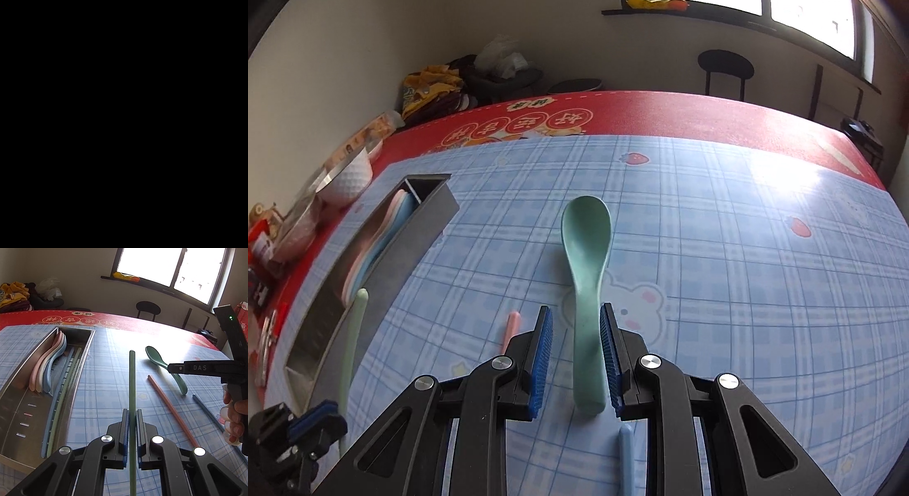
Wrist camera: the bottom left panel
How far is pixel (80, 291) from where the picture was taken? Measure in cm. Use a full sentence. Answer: Pixel (80, 291) is at a depth of 105.9 cm.
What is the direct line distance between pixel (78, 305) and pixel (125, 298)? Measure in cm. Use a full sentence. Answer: The distance from pixel (78, 305) to pixel (125, 298) is 45.8 cm.
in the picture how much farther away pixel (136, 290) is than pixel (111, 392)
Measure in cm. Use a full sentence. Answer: In this image, pixel (136, 290) is behind pixel (111, 392) by roughly 95.1 cm.
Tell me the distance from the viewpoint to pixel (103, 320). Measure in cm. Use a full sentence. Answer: The distance from the camera to pixel (103, 320) is 49.7 cm.
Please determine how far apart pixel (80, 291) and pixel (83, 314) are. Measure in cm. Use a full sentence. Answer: distance from pixel (80, 291) to pixel (83, 314) is roughly 77.6 cm
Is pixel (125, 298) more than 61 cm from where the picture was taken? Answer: yes
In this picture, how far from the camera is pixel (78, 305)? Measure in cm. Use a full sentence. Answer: In camera coordinates, pixel (78, 305) has a depth of 113.7 cm.
